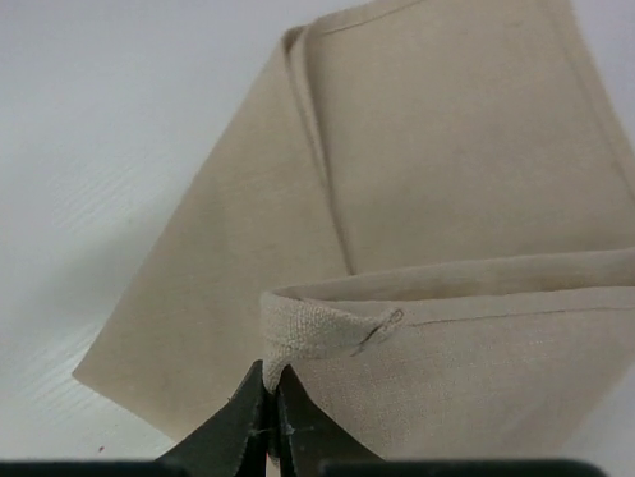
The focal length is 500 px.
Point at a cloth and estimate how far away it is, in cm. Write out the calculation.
Position in the image: (424, 172)
Endpoints: (226, 131), (619, 375)
Size in pixels = sqrt((619 - 226)^2 + (375 - 131)^2) = 463 px
True size ≈ 25.2 cm
Depth = focal length * true size / size in pixels = 500 * 25.2 / 463 = 27.2 cm
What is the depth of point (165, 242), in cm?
29.4
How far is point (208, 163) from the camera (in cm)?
29.7
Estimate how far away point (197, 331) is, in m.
0.284
